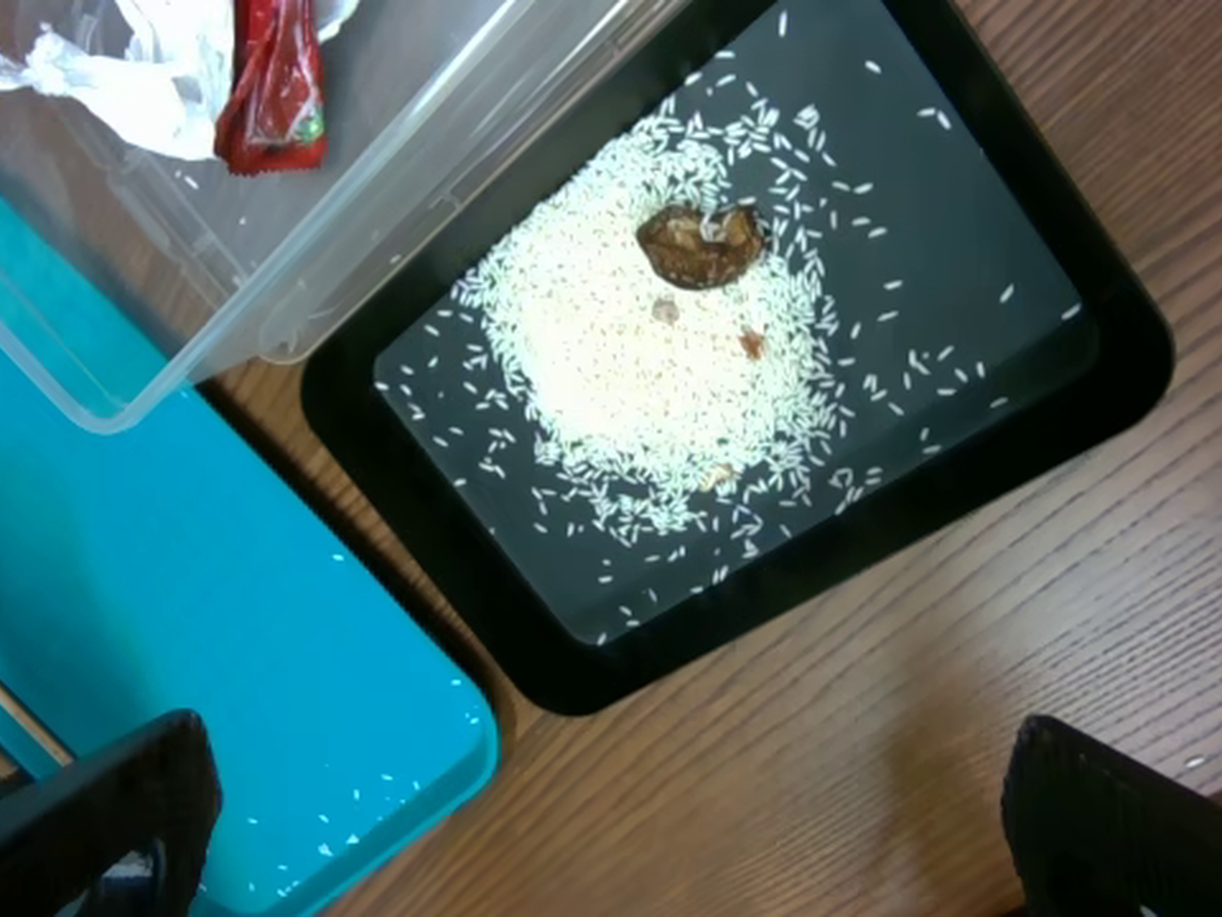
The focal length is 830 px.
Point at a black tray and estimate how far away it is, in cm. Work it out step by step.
Pixel: (1080, 380)
Edge pixels: (411, 549), (1034, 131)
Apparent size = √((1034 − 411)² + (549 − 131)²) = 750 px
Physical size ≈ 28.4 cm
Depth = focal length × physical size / apparent size = 830 × 28.4 / 750 = 31.4 cm
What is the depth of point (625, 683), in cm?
35.9
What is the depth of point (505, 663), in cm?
35.8
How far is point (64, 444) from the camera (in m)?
0.430
